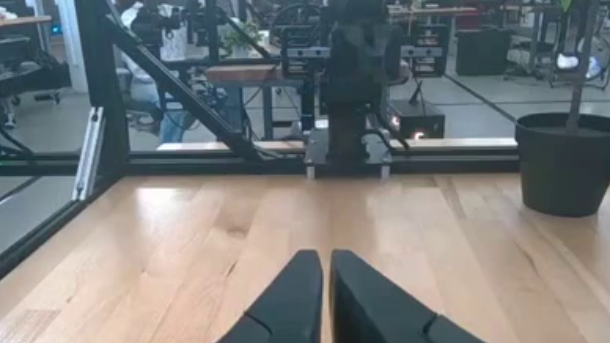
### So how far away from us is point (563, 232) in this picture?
around 56.9 cm

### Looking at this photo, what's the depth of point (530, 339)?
around 39.0 cm

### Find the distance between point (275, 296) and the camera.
around 8.5 cm

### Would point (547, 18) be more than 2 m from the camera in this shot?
yes

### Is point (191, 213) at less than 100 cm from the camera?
yes

